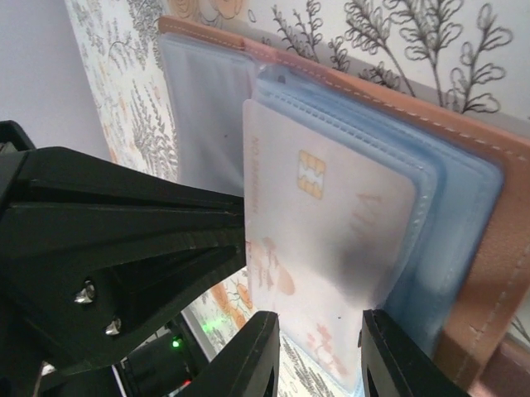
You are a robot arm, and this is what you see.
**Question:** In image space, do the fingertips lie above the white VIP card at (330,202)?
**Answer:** No.

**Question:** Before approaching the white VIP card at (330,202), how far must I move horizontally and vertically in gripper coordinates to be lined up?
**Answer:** The alignment correction needed for the white VIP card at (330,202) in the gripper frame is 1 millimeter to the right and 34 millimeters up.

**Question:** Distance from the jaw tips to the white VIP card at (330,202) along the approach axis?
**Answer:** Only counting the approach direction, the white VIP card at (330,202) is forward of the fingertip plane by 8 millimeters.

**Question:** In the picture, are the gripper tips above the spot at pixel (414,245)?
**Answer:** No.

